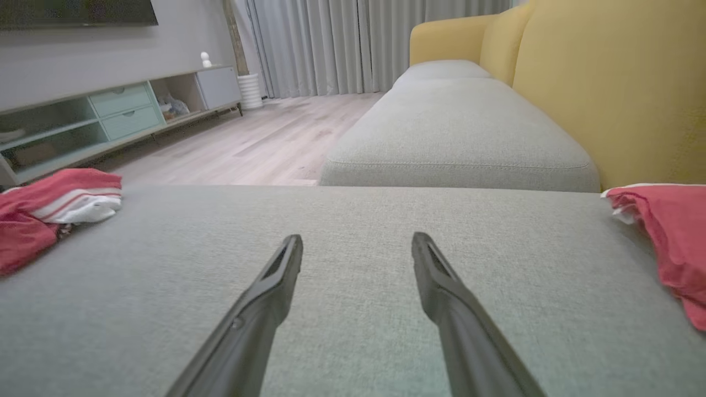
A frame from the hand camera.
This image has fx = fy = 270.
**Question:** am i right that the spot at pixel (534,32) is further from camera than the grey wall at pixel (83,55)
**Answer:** No

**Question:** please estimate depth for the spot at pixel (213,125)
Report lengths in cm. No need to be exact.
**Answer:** 261 centimetres

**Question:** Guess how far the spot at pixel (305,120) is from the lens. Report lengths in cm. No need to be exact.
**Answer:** 242 centimetres

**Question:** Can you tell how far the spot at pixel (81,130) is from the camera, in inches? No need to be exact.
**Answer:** 67 inches

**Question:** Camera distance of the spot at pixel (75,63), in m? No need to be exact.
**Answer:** 1.72 metres

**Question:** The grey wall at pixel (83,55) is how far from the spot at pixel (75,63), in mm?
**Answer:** 77 millimetres

